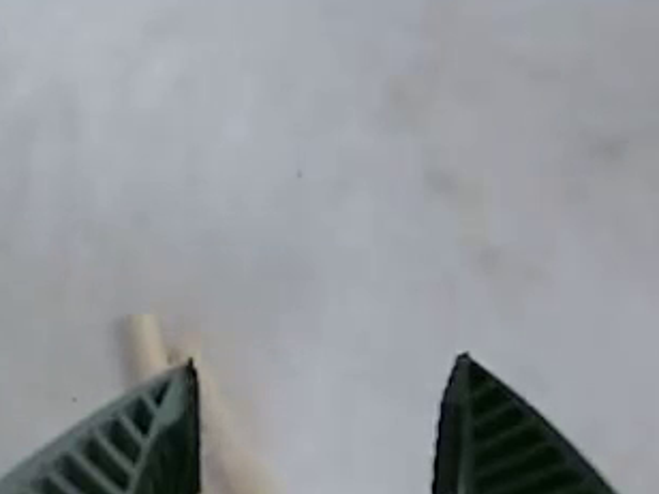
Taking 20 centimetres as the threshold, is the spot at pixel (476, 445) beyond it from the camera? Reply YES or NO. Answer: NO
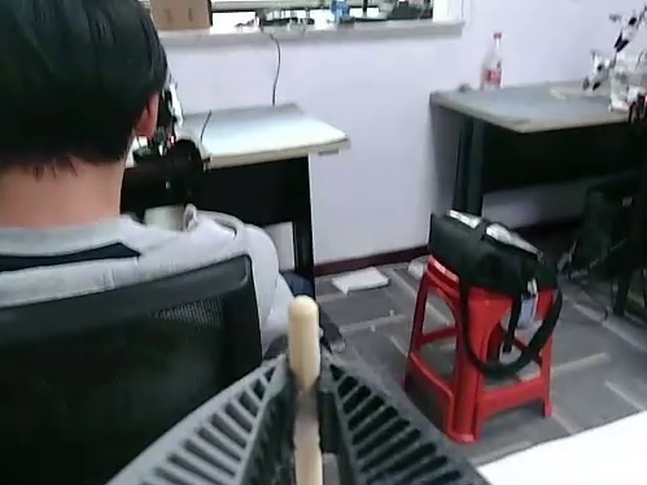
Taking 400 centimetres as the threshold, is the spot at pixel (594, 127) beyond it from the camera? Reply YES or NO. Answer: NO
